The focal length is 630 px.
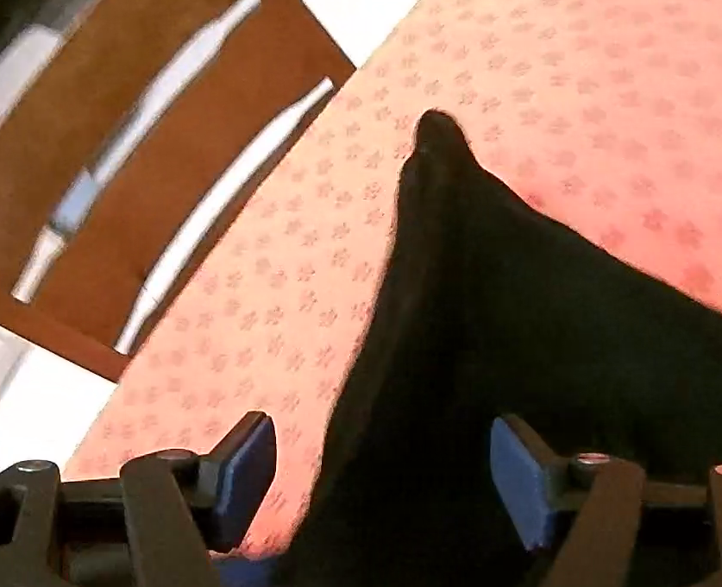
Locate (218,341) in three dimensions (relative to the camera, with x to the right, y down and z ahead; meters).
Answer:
(-0.083, 0.028, 0.370)

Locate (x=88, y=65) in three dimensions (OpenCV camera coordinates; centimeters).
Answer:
(-23.9, -19.7, 50.2)

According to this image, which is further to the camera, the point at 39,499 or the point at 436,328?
the point at 436,328

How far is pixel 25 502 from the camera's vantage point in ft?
0.245

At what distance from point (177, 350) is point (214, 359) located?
1.38 inches

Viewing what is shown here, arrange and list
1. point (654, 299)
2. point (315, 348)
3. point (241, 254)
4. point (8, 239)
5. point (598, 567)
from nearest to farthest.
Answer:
1. point (598, 567)
2. point (654, 299)
3. point (315, 348)
4. point (241, 254)
5. point (8, 239)

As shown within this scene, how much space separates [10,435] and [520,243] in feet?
7.258

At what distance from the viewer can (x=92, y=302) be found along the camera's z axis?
55.4 centimetres

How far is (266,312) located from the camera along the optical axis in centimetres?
35.9

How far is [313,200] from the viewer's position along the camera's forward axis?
380 mm

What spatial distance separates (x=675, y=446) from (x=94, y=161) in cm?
51.6

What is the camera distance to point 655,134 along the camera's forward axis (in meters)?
0.278

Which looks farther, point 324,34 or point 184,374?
point 324,34

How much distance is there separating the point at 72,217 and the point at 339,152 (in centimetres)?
29.1

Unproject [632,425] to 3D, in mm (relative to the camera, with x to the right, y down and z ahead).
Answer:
(99, 49, 218)

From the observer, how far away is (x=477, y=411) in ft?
0.804

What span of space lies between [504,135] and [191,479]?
0.905 ft

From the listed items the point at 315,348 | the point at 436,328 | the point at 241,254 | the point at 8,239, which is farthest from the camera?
the point at 8,239

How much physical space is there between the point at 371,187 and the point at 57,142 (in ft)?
1.057

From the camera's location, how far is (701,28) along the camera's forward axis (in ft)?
0.941

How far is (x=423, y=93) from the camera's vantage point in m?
0.372

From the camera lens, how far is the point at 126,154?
21.87 inches
